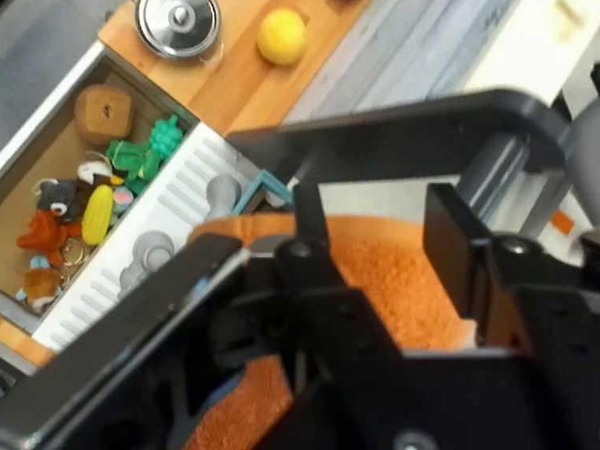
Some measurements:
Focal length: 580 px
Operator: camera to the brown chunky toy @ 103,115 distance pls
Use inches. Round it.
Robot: 28 inches
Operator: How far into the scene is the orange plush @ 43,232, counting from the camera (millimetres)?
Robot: 713 millimetres
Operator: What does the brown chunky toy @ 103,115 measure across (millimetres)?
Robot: 73 millimetres
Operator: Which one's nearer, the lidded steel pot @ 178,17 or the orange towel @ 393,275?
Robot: the orange towel
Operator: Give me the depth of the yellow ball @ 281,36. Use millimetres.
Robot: 710 millimetres
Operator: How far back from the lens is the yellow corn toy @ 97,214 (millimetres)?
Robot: 737 millimetres
